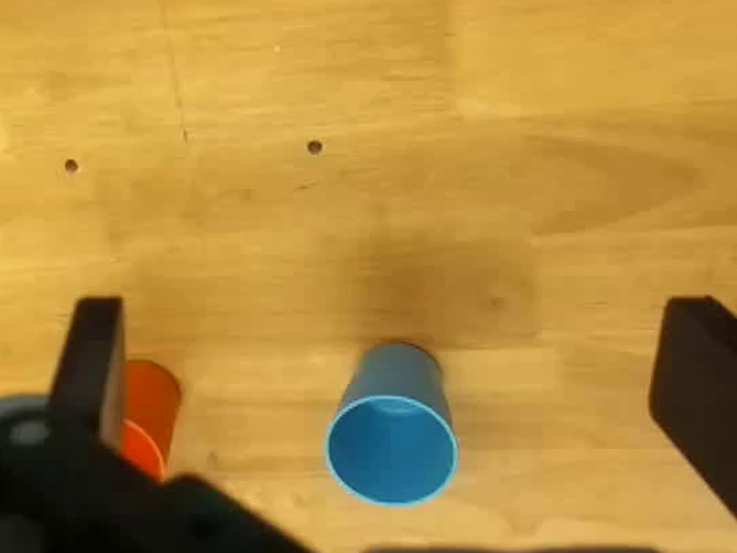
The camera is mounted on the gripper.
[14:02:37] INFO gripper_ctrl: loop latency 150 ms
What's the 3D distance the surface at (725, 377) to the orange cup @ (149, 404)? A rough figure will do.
approximately 518 mm

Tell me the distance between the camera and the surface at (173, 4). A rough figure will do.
approximately 571 mm

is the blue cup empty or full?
the blue cup looks empty.

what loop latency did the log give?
150 ms

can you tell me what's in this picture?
a blue cup and a partly hidden orange cup sit on a wooden surface, with dark gripper fingers at the left and right edges.

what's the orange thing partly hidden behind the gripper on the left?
it looks like an orange cup.

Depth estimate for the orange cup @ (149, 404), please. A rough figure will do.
approximately 628 mm

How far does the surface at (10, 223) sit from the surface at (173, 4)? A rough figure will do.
approximately 194 mm

